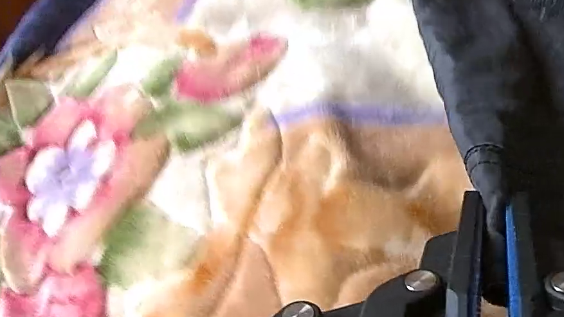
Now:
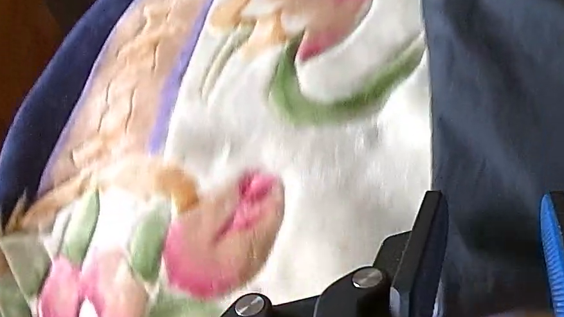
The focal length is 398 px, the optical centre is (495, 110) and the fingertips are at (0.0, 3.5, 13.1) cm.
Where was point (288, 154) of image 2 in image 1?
[294, 24]
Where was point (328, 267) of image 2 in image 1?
[315, 81]
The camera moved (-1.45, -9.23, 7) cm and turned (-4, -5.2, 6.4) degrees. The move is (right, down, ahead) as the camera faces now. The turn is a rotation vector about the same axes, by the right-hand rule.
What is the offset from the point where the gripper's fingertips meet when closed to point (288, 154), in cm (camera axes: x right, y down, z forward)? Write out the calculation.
Match in image 1: (294, 24)
Lens distortion: too large to triangulate
Depth by eye ≈ 20.0 cm
Right of the camera ≈ -11.5 cm
Down from the camera ≈ 2.5 cm
Offset = (right, down, depth) - fingertips = (-11.5, 2.5, 20.0) - (0.0, 3.5, 13.1) = (-11.5, -1.0, 6.9) cm
Between the fingers? no
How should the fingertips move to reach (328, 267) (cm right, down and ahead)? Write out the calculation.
Match in image 1: (315, 81)
Lens distortion: too large to triangulate
Depth by eye ≈ 15.8 cm
Right of the camera ≈ -7.5 cm
Down from the camera ≈ 7.1 cm
Offset = (right, down, depth) - fingertips = (-7.5, 7.1, 15.8) - (0.0, 3.5, 13.1) = (-7.5, 3.6, 2.7) cm
Between the fingers? no
